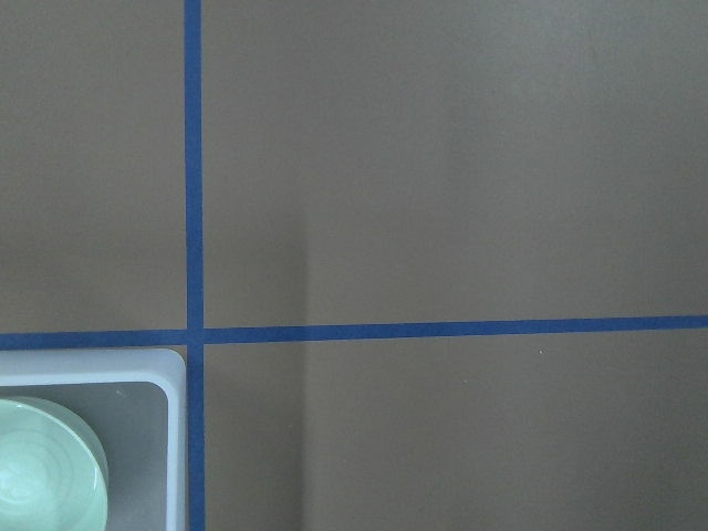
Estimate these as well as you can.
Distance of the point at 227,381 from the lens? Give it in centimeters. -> 33.3cm
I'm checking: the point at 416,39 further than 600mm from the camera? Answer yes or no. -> no
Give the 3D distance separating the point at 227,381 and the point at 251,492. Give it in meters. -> 0.076m
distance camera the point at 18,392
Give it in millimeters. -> 308mm
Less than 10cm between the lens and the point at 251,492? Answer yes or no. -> no
